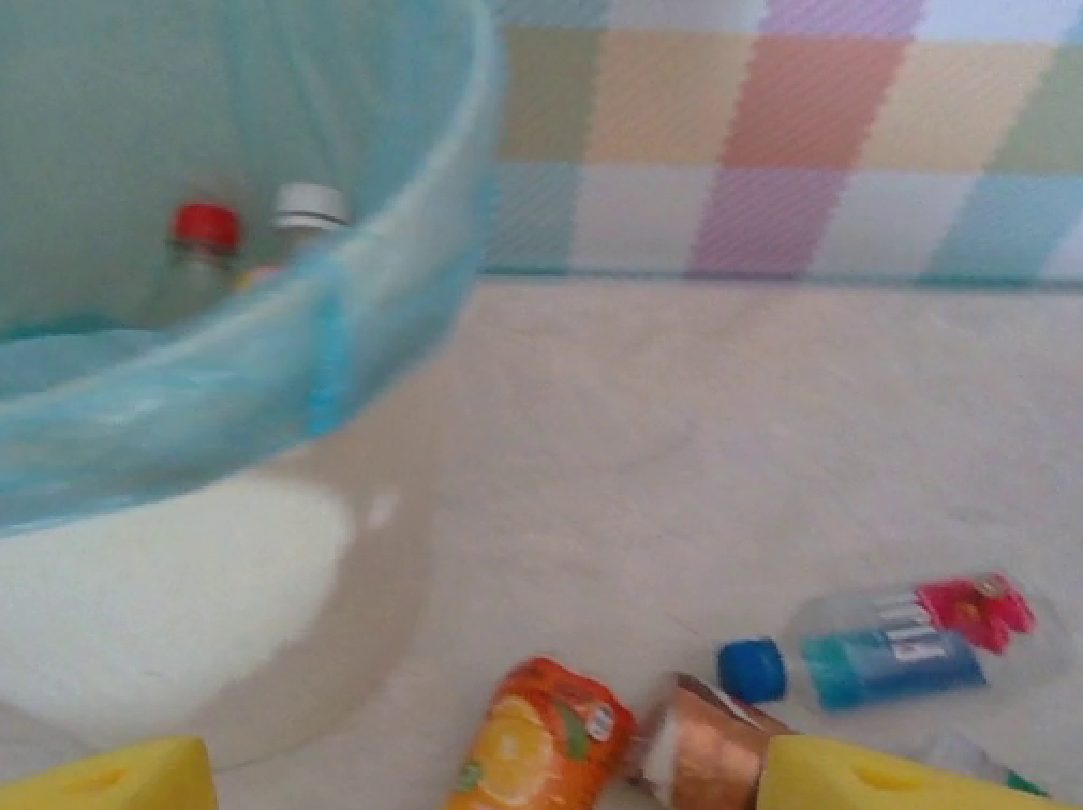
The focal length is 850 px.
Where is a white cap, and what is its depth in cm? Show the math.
Location: (305, 204)
Edge pixels: (276, 205), (349, 208)
Apparent size = sqrt((349 - 276)^2 + (208 - 205)^2) = 73 px
True size: about 3.1 cm
Distance = focal length * true size / apparent size = 850 * 3.1 / 73 = 36.1 cm
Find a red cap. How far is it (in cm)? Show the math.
Location: (204, 223)
Edge pixels: (174, 217), (238, 233)
Apparent size = sqrt((238 - 174)^2 + (233 - 217)^2) = 66 px
True size: about 3.0 cm
Distance = focal length * true size / apparent size = 850 * 3.0 / 66 = 38.6 cm
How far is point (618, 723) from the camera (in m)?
0.36
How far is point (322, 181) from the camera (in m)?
0.36
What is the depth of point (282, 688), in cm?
32.1
